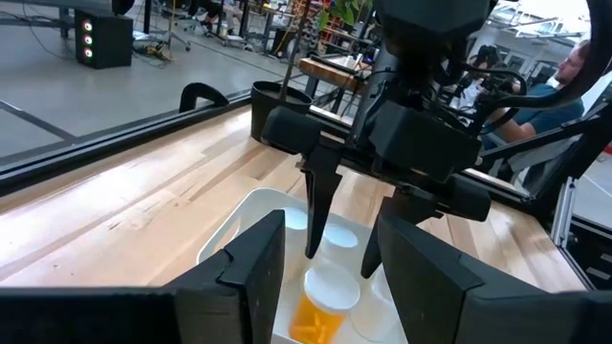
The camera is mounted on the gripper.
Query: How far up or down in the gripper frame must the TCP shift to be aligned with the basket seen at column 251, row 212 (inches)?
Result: The gripper should go 3.5 in down.
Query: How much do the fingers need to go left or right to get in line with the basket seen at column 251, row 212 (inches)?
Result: Roughly 2.7 in left.
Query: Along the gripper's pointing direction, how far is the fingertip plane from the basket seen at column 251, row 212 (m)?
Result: Roughly 0.187 m.
